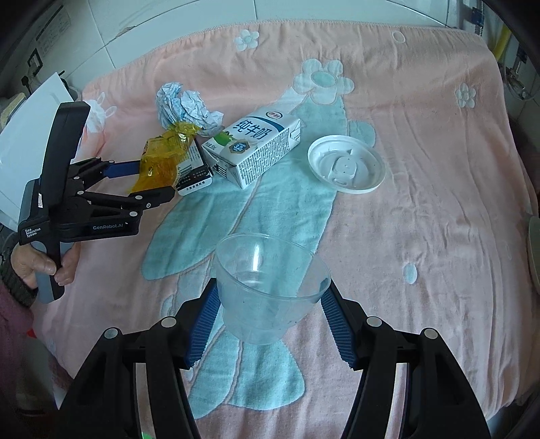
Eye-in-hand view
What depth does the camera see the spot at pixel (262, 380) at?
It's about 145 millimeters away.
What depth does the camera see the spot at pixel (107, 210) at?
It's about 130 millimeters away.
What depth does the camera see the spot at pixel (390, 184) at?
It's about 219 millimeters away.
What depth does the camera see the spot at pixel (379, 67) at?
It's about 208 millimeters away.
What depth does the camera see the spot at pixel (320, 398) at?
It's about 132 millimeters away.
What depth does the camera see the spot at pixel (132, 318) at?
It's about 174 millimeters away.
